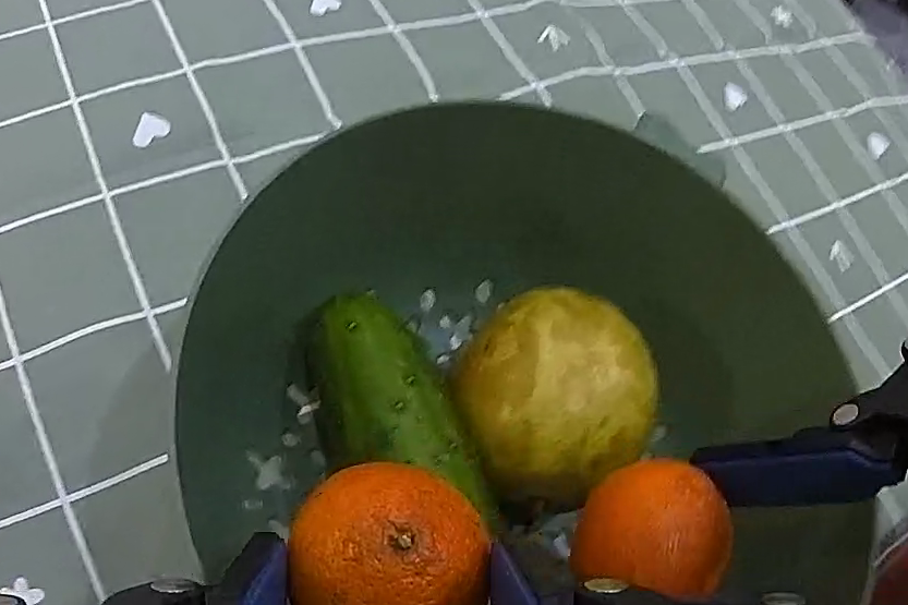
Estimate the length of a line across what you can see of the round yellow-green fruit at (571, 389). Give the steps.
Actual span ≈ 5.8 cm
Edge pixels: (471, 434), (651, 354)
Span in the image = sqrt((651 - 471)^2 + (434 - 354)^2) = 197 px
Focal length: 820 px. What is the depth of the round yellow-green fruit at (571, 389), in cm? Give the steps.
Distance = focal length * actual span / span in the image = 820 * 5.8 / 197 = 24.1 cm
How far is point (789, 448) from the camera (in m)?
0.178
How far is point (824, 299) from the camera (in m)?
0.339
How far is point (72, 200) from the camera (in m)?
0.271
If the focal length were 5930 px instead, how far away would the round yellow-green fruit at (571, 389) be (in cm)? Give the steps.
Distance = focal length * actual span / span in the image = 5930 * 5.8 / 197 = 174.6 cm
